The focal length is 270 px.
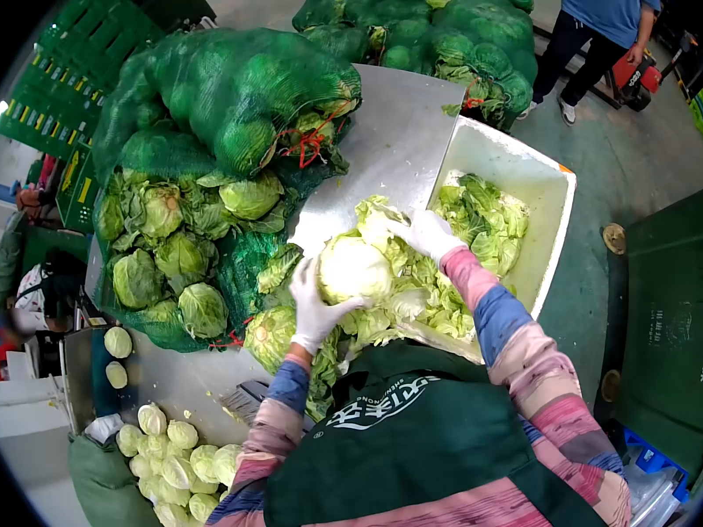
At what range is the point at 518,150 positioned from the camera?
0.66m

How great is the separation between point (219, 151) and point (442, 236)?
1.472 ft

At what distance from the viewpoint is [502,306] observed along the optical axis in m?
0.31

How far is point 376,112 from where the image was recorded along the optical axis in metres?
0.65

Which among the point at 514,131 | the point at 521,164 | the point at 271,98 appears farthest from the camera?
the point at 514,131

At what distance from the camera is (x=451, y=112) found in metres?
0.60

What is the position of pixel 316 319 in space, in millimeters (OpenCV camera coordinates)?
(-58, 94, 440)

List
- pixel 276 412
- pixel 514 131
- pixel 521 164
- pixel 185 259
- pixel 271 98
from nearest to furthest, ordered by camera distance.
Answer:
pixel 276 412 < pixel 271 98 < pixel 185 259 < pixel 521 164 < pixel 514 131

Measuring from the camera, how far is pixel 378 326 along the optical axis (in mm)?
570

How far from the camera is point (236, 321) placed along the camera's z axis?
0.62 metres

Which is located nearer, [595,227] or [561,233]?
[561,233]

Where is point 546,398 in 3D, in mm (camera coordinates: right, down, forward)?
(204, 143, 202)

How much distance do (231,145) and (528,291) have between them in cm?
83.9

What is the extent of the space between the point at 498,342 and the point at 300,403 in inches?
12.13

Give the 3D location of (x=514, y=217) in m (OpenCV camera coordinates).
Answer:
(0.611, -0.178, 0.871)

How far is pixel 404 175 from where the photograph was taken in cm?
60.5

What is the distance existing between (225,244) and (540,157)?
37.63 inches

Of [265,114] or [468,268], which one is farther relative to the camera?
[265,114]

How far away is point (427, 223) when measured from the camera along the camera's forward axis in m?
0.43

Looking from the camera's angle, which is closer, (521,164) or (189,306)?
(189,306)

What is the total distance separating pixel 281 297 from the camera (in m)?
0.60

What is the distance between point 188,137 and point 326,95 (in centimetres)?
38.6

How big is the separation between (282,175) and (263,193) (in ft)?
0.27
